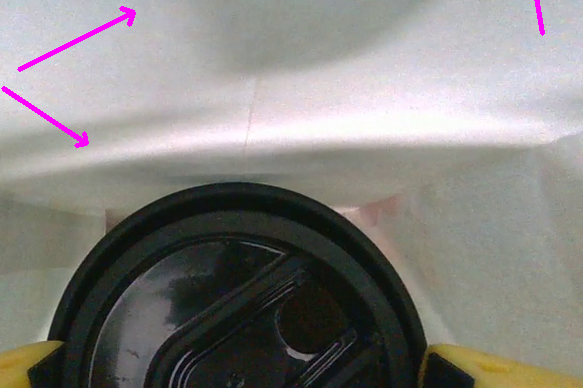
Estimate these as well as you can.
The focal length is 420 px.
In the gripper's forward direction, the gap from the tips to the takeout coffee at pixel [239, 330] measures 0.5 inches.
